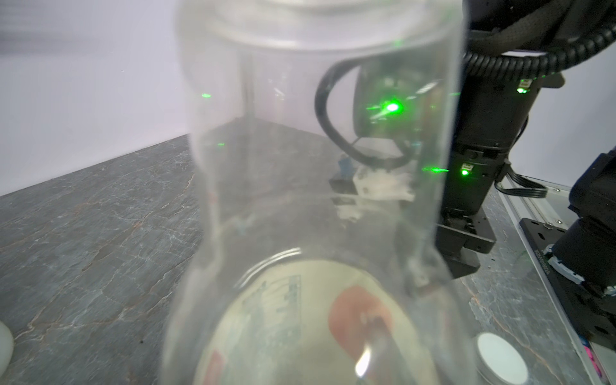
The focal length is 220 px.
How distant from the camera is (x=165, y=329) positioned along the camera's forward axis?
0.191 meters

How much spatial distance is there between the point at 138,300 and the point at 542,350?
390 millimetres

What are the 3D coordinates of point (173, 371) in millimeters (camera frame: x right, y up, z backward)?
(-106, -131, -166)

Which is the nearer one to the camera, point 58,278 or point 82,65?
point 58,278

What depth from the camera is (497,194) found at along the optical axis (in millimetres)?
442

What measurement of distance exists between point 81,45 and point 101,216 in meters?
0.297

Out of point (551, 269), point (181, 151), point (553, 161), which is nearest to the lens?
point (551, 269)

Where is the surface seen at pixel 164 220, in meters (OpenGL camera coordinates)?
(-0.201, -0.039, -0.296)

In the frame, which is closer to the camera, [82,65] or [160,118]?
[82,65]

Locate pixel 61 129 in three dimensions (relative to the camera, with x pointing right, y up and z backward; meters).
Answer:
(-0.431, 0.097, -0.372)

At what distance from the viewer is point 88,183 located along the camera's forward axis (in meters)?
0.346

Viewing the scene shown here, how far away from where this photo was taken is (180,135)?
1.855 feet

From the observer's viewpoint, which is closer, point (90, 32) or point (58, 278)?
point (58, 278)

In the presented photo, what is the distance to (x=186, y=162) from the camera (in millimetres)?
430

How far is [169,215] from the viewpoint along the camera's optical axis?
0.305 meters

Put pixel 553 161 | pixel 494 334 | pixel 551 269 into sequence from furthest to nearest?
pixel 553 161, pixel 551 269, pixel 494 334

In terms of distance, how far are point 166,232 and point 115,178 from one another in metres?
0.178

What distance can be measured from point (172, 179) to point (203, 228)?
0.147 metres

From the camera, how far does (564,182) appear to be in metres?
0.513

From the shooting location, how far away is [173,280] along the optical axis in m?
0.228

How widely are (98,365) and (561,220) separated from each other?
25.87 inches

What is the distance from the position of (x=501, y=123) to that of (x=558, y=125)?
553mm

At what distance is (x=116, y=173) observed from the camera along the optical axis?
375mm
